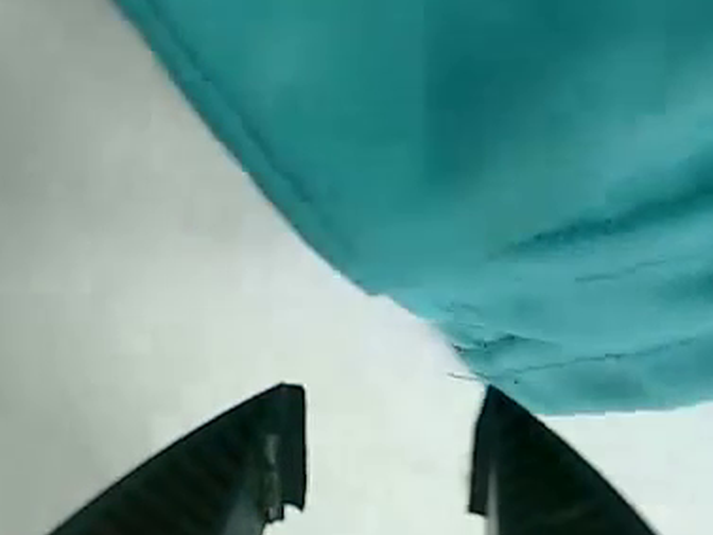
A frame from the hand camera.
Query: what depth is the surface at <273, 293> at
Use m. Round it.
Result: 0.17 metres
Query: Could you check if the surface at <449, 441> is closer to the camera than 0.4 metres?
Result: yep
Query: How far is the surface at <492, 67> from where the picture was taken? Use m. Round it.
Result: 0.14 metres
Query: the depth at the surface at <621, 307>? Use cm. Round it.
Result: 16 centimetres
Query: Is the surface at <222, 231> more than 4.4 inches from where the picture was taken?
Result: yep
